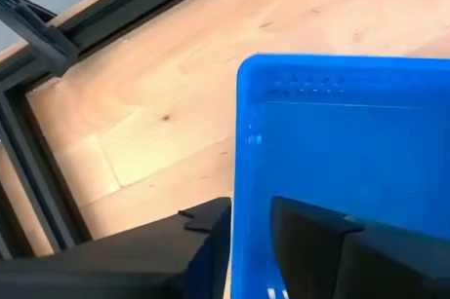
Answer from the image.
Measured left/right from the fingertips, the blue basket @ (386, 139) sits 95 mm to the right.
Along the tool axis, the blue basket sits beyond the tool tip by 99 mm.
